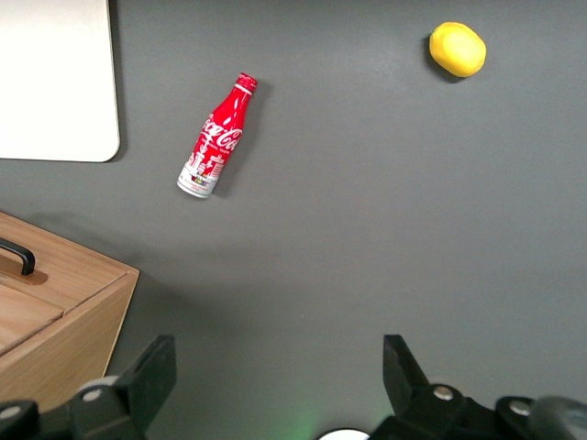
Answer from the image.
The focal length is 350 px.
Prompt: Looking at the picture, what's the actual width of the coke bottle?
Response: about 5.2 cm

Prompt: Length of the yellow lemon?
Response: about 8.3 cm

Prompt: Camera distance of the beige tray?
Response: about 53.5 cm

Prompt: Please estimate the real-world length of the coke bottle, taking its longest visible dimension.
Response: about 18.5 cm

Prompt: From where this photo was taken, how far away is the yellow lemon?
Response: about 46.0 cm

